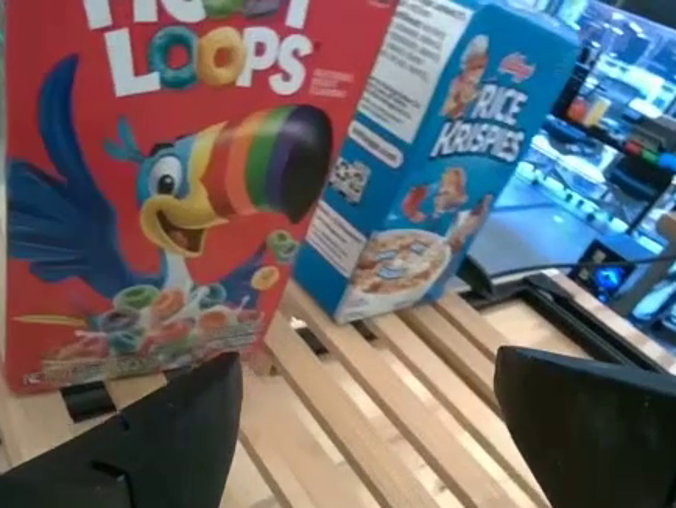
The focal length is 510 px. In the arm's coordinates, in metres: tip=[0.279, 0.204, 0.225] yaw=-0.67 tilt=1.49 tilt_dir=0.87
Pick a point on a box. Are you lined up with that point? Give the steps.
Box: at (477, 56)
Spot straight below the gripper: (297, 503)
Gap right in the image ≈ 0.010 m
Gap up in the image ≈ 0.071 m
Image right, in the arm's axes = (cos(yaw), sin(yaw)) = (cos(-0.67), sin(-0.67)) = (0.784, -0.621)
Image up, in the arm's axes = (-sin(yaw), cos(yaw)) = (0.621, 0.784)
Move = gap right × image right + gap up × image up = 0.010 × (0.784, -0.621) + 0.071 × (0.621, 0.784) = (0.052, 0.049) m
New position = tip + move = (0.279, 0.204) + (0.052, 0.049) = (0.331, 0.253) m
Length of the move = √(0.052² + 0.049²) = 0.071 m
Lined up (within 0.02 m)? 0.071 ≥ 0.02, so no
